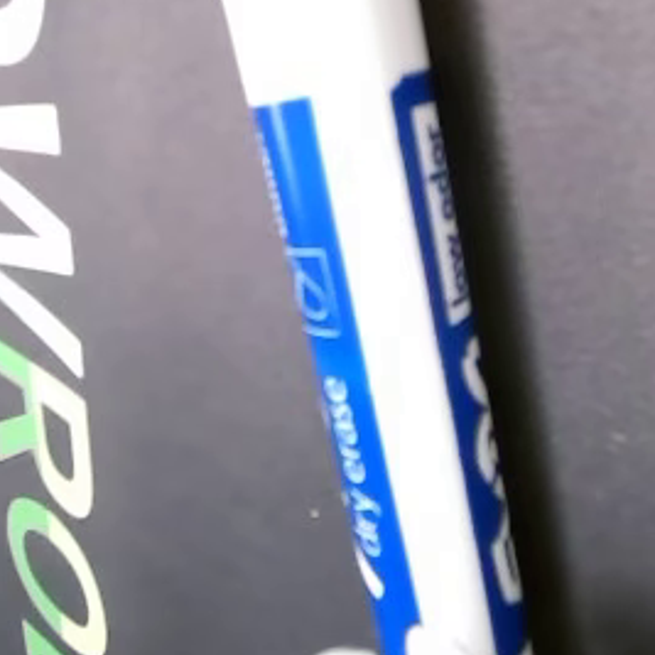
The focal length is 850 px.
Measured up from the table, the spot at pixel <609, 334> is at 0 inches.
